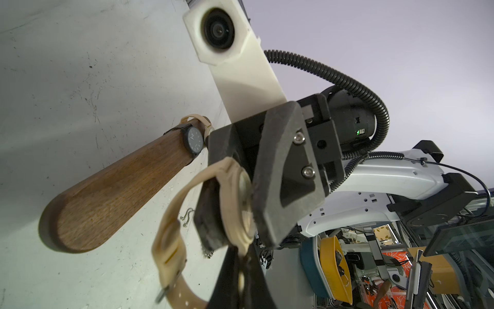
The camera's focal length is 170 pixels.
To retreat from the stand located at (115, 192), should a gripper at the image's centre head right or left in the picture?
right

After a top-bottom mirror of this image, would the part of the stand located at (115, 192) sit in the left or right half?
left

